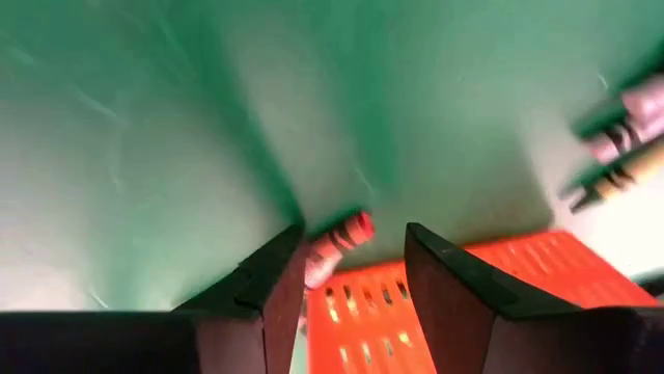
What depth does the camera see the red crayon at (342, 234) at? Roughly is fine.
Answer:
Estimated at 4 inches.
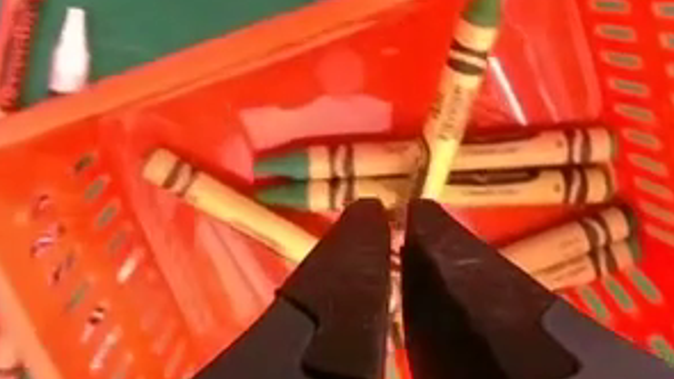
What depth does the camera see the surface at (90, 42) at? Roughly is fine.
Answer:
Estimated at 7 inches.
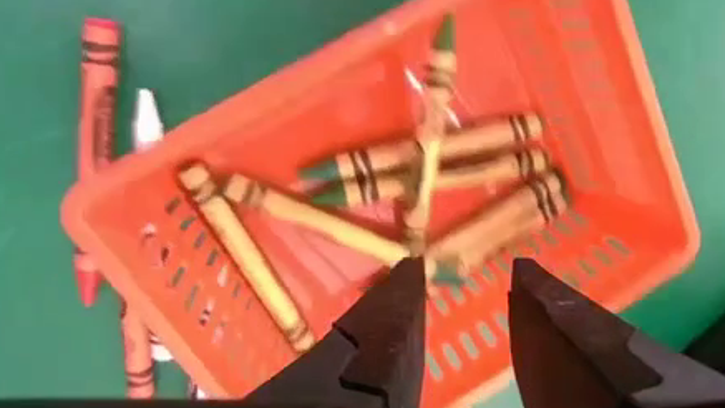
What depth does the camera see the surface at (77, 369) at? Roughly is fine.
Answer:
Estimated at 8 inches.
